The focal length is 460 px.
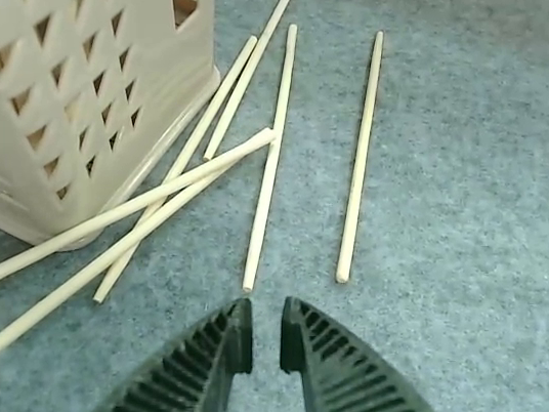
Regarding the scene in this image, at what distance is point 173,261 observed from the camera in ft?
0.680

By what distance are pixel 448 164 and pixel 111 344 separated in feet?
0.639

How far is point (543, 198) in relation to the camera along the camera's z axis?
250 mm

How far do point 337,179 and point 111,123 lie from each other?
0.376 ft

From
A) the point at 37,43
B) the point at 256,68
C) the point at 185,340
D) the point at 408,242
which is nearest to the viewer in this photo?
the point at 185,340

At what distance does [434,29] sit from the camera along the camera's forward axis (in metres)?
0.338

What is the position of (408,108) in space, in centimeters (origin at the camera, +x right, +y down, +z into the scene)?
(8.2, -6.0, 28.4)

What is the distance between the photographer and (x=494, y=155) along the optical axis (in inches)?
10.48

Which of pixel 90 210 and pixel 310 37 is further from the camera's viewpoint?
pixel 310 37

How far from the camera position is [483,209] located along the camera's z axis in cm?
24.1

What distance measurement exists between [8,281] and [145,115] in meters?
0.092

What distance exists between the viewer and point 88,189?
193 millimetres

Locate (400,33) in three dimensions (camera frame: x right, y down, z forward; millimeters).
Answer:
(90, -122, 330)

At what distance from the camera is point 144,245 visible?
211 millimetres

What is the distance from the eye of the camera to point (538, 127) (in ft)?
0.934

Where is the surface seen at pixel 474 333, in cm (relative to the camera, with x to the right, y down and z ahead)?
(8.8, 5.6, 20.0)

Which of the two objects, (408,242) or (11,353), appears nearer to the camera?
(11,353)

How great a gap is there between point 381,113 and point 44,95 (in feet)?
0.622

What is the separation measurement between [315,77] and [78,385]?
0.214m

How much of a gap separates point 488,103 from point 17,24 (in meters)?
0.264

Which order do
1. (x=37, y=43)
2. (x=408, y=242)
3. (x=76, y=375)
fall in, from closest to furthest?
(x=37, y=43) → (x=76, y=375) → (x=408, y=242)

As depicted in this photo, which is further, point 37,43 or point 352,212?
point 352,212

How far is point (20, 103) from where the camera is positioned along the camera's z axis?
0.147m
